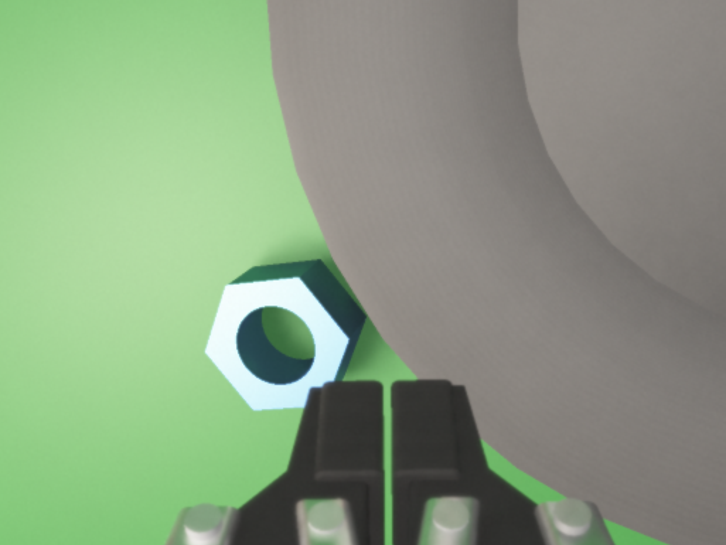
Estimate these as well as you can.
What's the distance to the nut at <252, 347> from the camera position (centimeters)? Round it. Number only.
22
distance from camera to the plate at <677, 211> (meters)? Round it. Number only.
0.19
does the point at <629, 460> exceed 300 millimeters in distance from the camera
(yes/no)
No
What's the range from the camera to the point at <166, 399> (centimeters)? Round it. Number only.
25
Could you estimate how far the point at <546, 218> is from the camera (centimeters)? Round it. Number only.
20
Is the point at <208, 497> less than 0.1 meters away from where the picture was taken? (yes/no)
No
